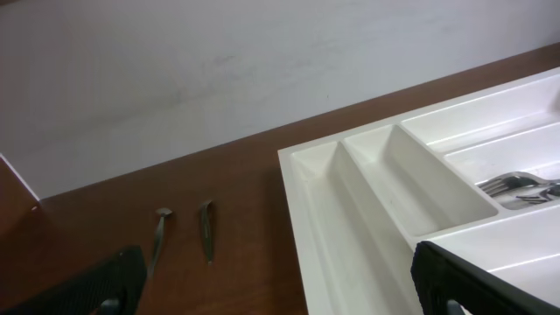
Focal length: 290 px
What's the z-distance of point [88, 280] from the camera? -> 6.9 cm
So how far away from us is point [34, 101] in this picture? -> 56.8 cm
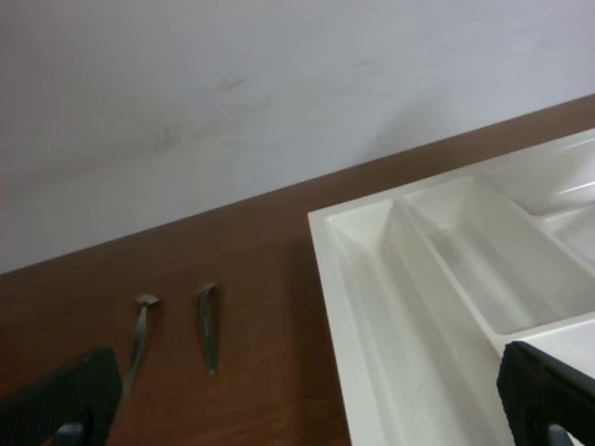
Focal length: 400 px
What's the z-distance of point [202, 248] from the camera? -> 55.5 cm
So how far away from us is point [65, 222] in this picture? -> 65.0 cm
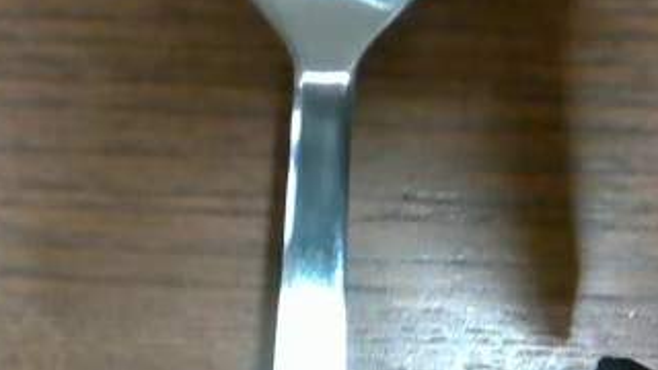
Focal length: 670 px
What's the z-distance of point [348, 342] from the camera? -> 10.8 cm
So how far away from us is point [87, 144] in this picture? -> 9.2 cm
